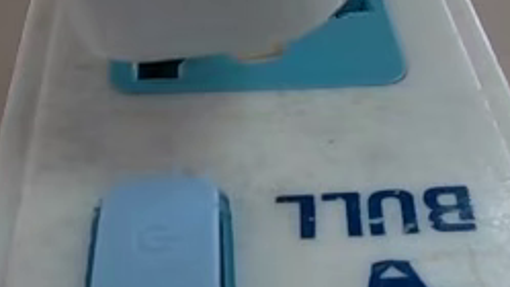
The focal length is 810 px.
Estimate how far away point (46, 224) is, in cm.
7.8
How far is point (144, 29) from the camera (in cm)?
6.7
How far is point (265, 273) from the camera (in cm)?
7.3
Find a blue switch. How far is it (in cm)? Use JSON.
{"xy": [160, 265], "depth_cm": 7.0}
